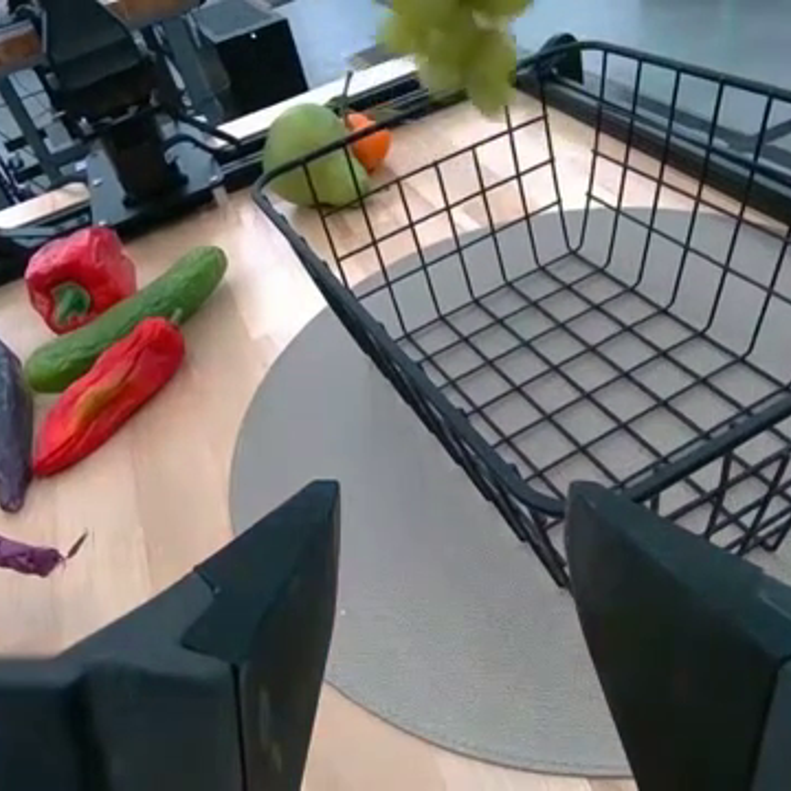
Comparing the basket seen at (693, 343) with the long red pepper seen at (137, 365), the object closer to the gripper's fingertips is the basket.
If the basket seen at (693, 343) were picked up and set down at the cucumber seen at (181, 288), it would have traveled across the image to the left.
